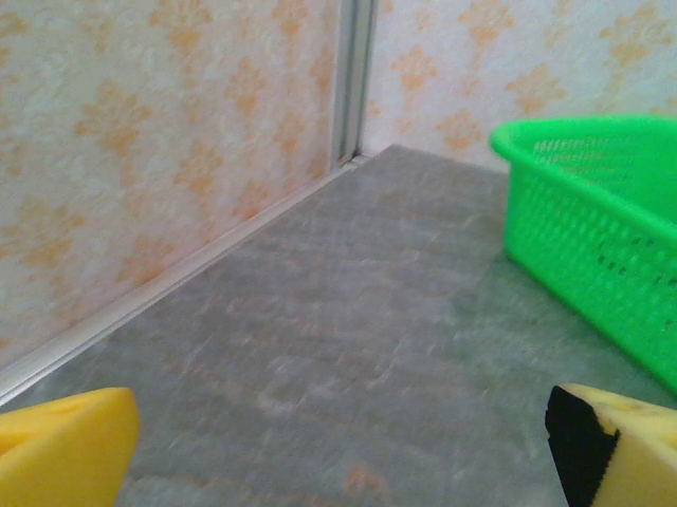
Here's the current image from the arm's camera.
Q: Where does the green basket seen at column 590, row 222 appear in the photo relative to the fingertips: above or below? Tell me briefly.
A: In the photo, the green basket seen at column 590, row 222 is above the fingertips.
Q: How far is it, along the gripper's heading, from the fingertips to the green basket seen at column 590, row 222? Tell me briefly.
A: 16.4 cm more.
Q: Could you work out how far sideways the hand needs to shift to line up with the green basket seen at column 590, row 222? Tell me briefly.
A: About 15.0 cm right, I think.
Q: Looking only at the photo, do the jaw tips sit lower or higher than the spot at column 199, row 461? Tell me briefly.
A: The jaw tips are higher in the photo.
